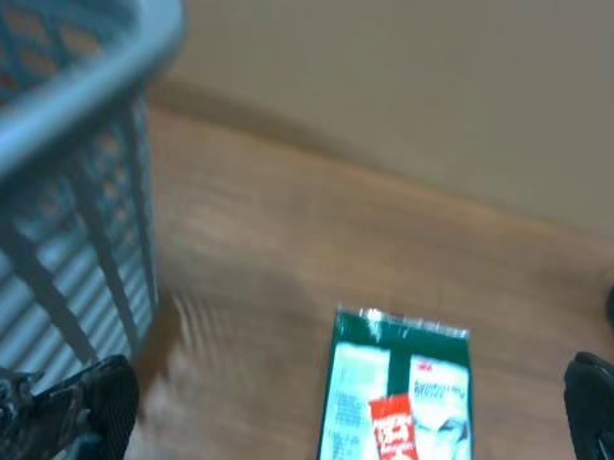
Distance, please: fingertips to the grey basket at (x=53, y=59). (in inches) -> about 10.2 inches
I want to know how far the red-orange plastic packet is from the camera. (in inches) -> about 12.4 inches
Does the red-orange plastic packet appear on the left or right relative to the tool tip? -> right
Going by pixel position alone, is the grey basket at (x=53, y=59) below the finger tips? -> no
